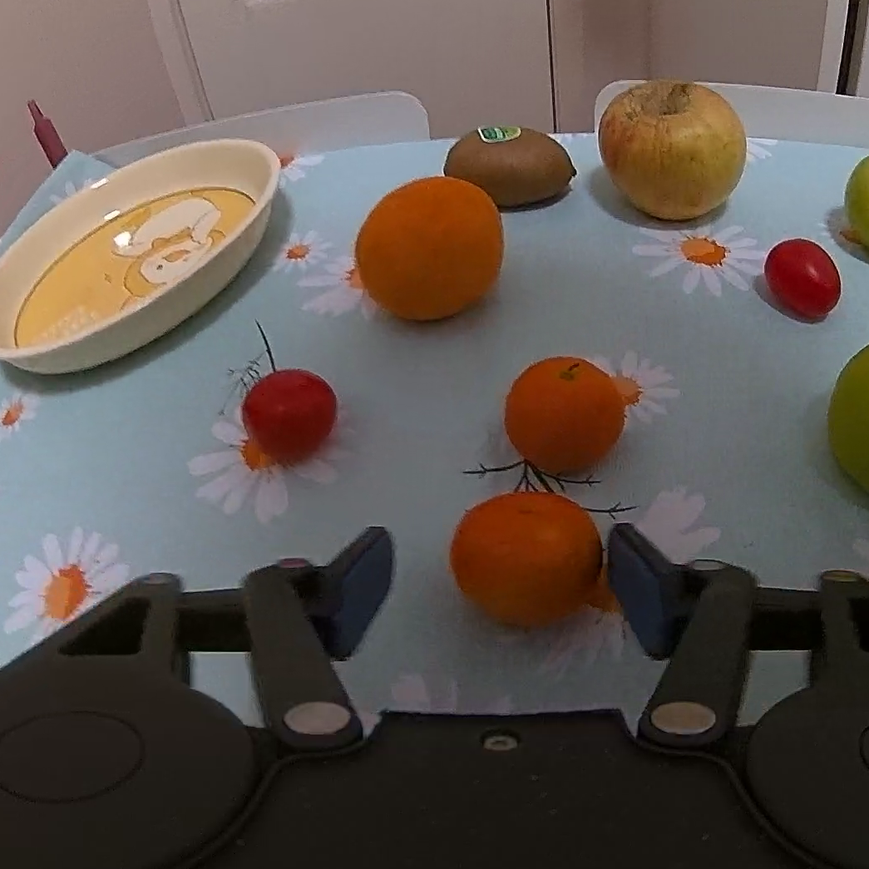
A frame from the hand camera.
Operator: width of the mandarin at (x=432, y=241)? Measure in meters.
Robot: Looks like 0.058 m.
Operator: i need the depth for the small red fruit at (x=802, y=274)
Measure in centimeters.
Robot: Approximately 22.9 cm.
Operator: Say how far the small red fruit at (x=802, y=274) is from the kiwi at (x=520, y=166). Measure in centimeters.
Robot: Best guess: 14.3 cm.
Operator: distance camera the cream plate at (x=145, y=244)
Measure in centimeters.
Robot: Approximately 31.7 cm.
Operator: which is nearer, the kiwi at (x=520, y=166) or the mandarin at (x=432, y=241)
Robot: Closer: the mandarin
